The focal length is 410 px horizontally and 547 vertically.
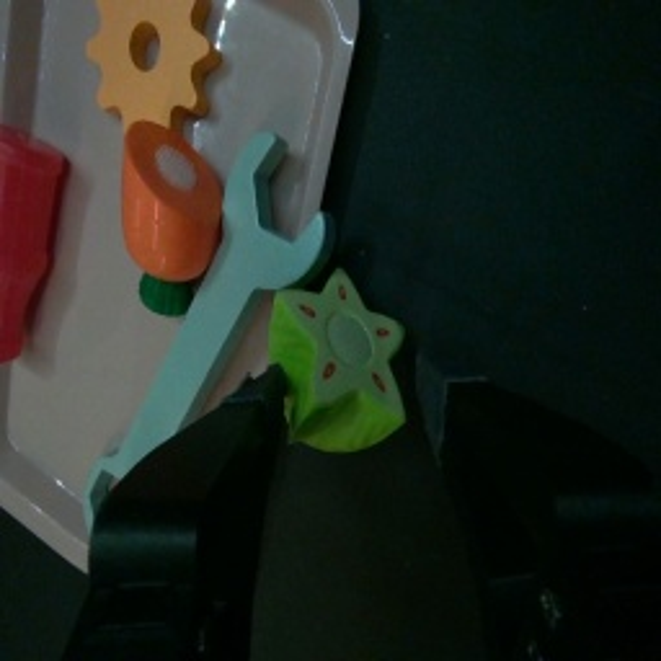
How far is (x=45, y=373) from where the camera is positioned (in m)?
0.24

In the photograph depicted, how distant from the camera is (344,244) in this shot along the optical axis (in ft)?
0.58

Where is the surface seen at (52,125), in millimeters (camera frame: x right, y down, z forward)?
(-152, -85, 220)

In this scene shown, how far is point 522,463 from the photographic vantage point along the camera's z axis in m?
0.08

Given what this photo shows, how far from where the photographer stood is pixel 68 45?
21.2 centimetres

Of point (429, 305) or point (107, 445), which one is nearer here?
point (429, 305)

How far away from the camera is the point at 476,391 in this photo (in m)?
0.11

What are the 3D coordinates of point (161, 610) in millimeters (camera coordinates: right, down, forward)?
(-28, 35, 67)

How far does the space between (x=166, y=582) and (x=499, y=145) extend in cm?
15.6

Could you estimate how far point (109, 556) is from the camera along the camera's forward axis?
70 mm

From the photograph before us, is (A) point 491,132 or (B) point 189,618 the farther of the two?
(A) point 491,132

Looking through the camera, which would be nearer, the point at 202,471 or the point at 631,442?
the point at 202,471

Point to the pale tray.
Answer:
(316, 104)

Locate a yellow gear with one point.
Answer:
[156,52]

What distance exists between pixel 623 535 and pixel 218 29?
0.20 metres

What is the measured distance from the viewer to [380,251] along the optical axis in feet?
0.57

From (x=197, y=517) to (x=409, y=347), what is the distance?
12.0 cm

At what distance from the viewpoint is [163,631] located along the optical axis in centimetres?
6.5

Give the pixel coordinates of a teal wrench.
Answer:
(223,311)

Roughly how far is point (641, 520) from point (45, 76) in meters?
0.29
